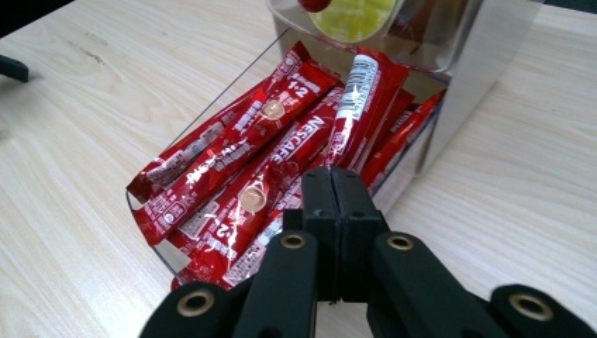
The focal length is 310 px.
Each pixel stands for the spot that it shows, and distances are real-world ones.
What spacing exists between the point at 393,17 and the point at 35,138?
0.359m

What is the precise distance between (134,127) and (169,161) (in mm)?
154

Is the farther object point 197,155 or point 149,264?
point 149,264

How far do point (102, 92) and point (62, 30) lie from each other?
0.627 feet

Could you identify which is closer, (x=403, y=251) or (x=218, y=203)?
(x=403, y=251)

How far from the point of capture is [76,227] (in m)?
0.243

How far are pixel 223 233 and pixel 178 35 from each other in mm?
319

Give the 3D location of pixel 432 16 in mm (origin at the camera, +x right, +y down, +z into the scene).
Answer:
(58, -65, 130)

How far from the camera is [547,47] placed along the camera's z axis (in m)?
0.291

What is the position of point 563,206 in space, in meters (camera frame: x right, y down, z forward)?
(0.179, 0.025, 0.205)

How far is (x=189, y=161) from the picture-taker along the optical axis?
0.616ft

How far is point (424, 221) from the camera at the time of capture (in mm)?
211

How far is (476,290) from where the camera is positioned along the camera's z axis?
18.3 cm

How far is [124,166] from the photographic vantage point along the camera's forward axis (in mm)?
273

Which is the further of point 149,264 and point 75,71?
point 75,71

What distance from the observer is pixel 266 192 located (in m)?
0.172

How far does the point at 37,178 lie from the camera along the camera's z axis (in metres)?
0.280
